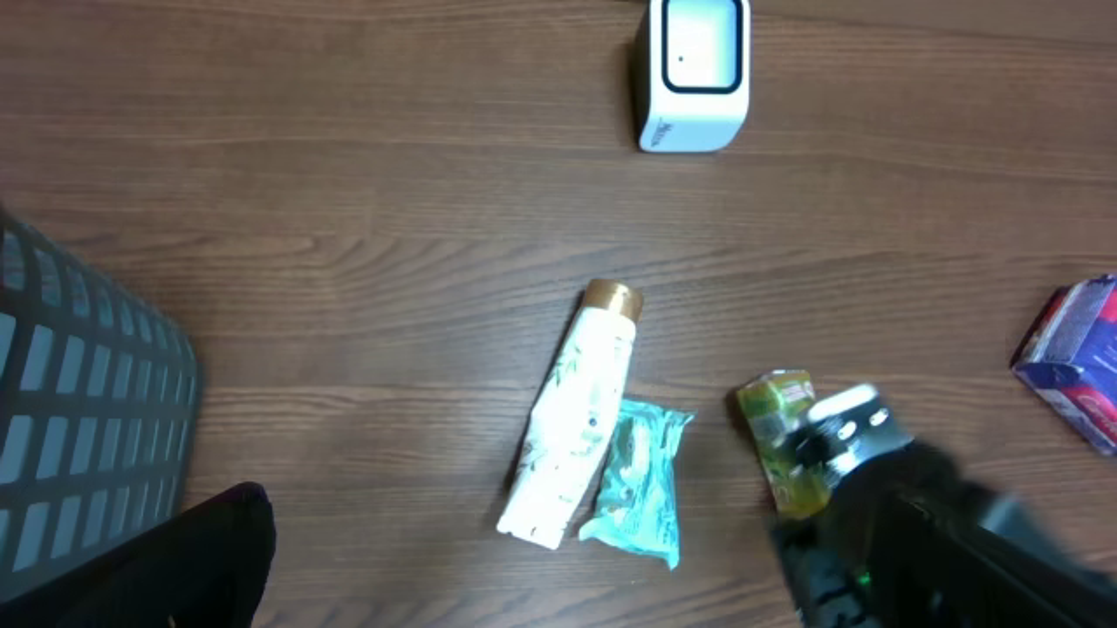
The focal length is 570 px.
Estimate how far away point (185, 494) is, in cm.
41.4
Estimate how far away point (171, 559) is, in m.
0.072
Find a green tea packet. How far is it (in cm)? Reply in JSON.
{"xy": [634, 524], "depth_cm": 42.5}
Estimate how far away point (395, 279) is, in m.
0.470
